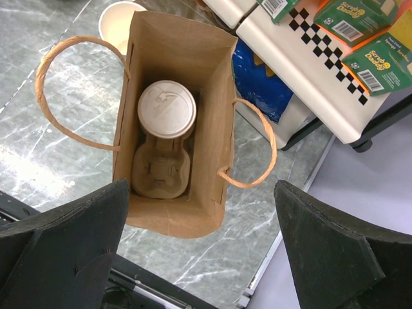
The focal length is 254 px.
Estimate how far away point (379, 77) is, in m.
0.327
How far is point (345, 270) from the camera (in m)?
0.070
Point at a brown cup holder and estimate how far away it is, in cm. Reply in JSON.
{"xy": [162, 173], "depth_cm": 49.7}
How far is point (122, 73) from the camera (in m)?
0.505
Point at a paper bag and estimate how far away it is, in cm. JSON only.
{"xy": [173, 45], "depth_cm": 31.4}
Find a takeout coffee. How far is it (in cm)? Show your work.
Position in the image: (166, 109)
Endpoints: (167, 80), (167, 138)
Apparent size = 138 - 80 = 58 px
Physical size ≈ 8.8 cm
Distance from the camera = focal length × physical size / apparent size = 254 × 8.8 / 58 = 38.5 cm
